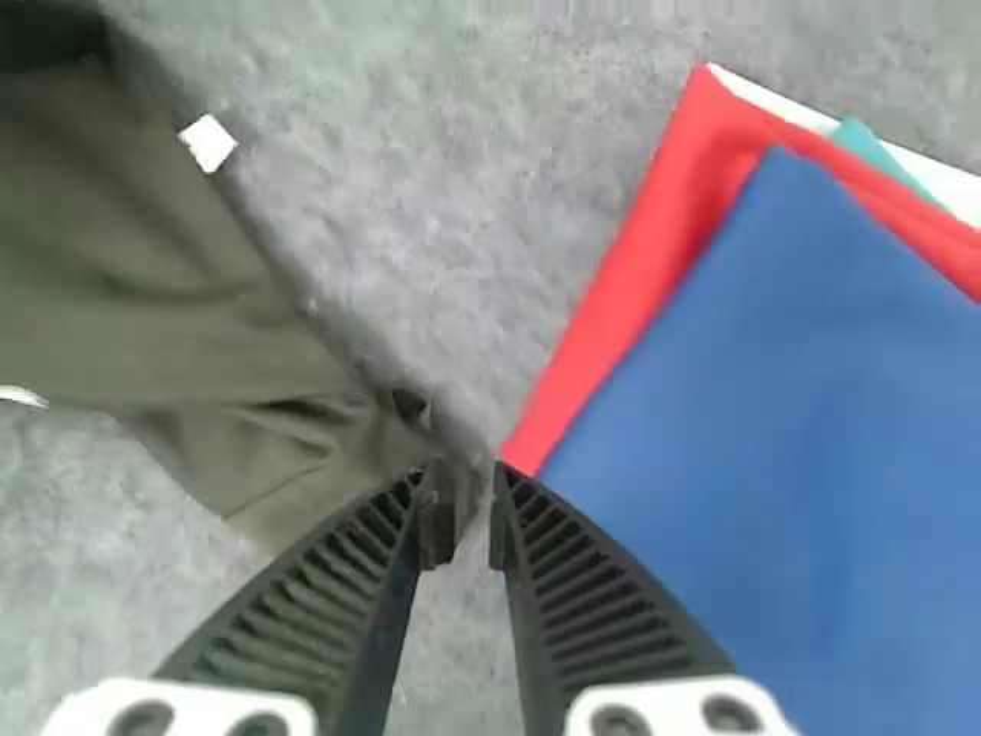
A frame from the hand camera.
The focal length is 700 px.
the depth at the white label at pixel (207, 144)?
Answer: 25 cm
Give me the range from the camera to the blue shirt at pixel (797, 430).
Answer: 20 cm
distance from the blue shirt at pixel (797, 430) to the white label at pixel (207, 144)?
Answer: 21 cm
